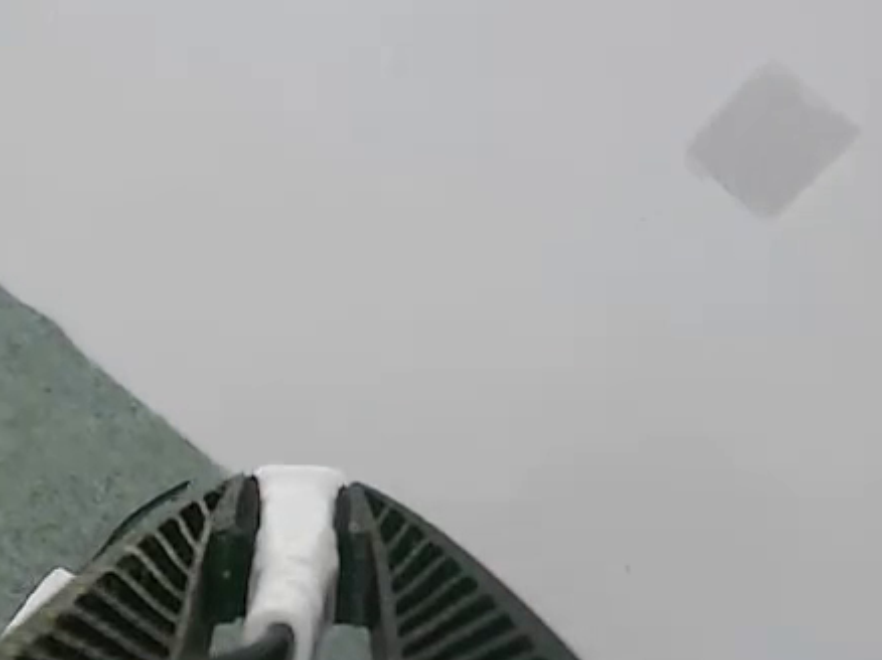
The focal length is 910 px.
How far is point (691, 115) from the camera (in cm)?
46.5
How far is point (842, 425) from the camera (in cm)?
47.5
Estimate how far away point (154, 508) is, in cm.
54.4
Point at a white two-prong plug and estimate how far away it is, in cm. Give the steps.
Pixel: (295, 558)
Opposite edges: (251, 573), (336, 580)
Size in the image = sqrt((336 - 251)^2 + (580 - 573)^2) = 85 px
Actual size ≈ 1.1 cm
Distance = focal length * actual size / size in the image = 910 * 1.1 / 85 = 11.8 cm
